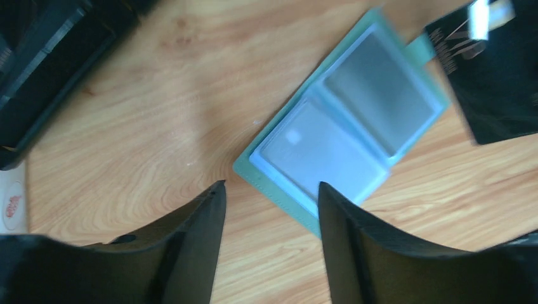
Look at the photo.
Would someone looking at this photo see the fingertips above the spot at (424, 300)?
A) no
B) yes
B
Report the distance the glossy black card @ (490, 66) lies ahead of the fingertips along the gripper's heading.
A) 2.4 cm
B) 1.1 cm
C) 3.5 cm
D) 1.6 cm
C
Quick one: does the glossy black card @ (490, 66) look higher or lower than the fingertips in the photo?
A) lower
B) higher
B
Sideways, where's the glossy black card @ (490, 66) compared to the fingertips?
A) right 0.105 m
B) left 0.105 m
A
